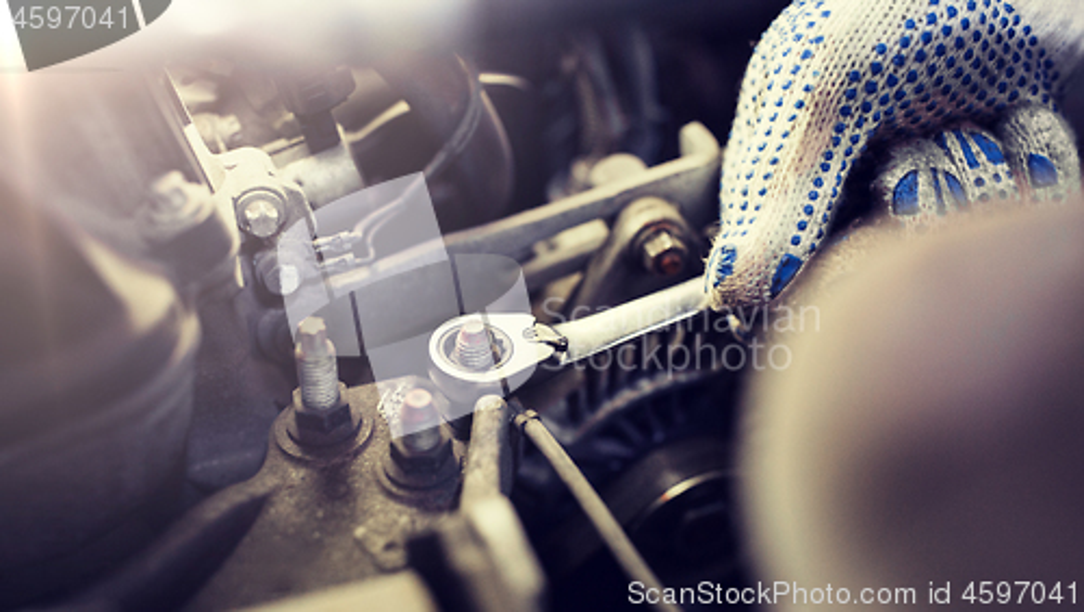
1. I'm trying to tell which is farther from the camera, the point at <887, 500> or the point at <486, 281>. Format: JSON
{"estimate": "point at <486, 281>"}
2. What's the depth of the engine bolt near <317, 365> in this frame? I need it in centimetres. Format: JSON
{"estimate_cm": 19.9}
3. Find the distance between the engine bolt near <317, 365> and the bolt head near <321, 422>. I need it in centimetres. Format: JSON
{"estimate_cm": 1.6}
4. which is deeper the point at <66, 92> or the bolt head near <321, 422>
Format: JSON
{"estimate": "bolt head near <321, 422>"}
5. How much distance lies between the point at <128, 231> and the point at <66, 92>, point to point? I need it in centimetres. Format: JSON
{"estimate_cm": 3.4}
